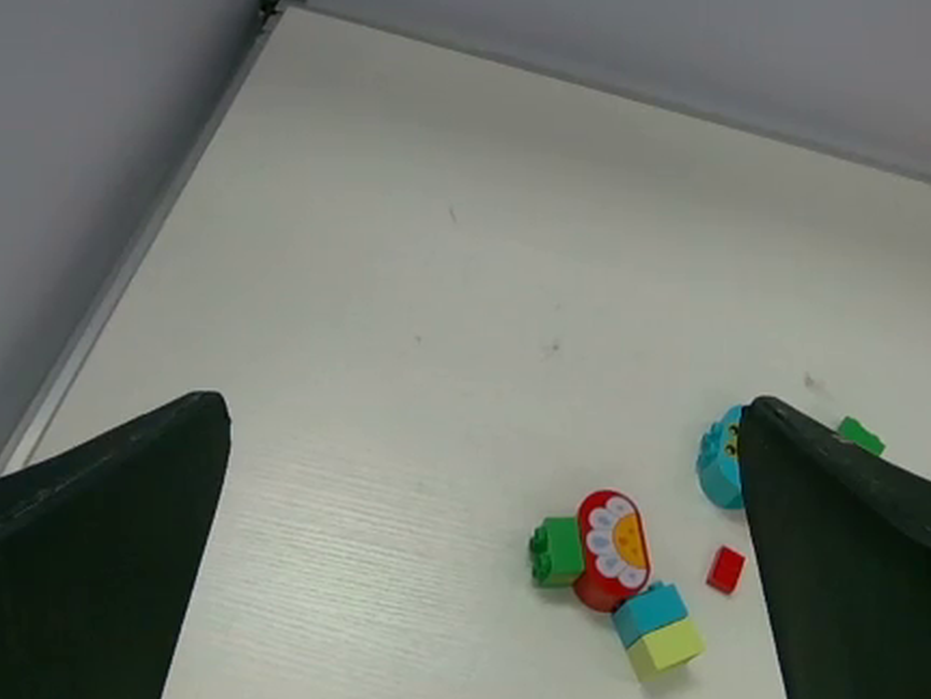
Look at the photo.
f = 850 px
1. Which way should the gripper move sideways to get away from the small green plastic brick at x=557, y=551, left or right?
Left.
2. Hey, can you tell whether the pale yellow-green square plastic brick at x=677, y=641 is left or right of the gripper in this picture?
Right.
